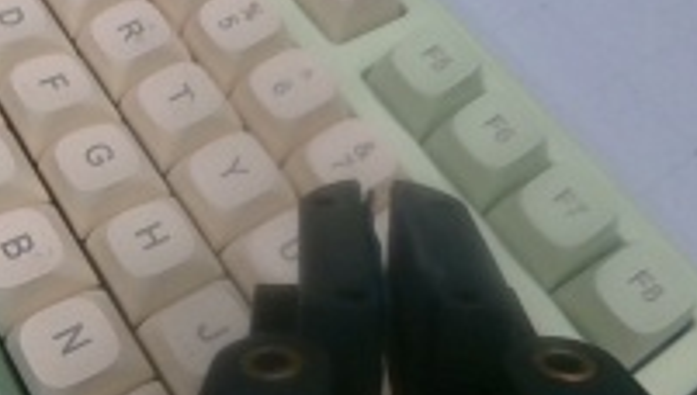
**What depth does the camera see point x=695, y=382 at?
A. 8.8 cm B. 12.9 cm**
B

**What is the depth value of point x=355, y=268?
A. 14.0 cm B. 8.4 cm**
B

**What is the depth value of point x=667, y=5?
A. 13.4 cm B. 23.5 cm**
B

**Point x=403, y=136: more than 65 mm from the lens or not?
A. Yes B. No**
A

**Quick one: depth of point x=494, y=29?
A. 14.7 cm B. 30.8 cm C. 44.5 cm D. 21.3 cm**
D

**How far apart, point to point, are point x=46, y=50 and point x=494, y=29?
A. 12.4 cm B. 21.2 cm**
A

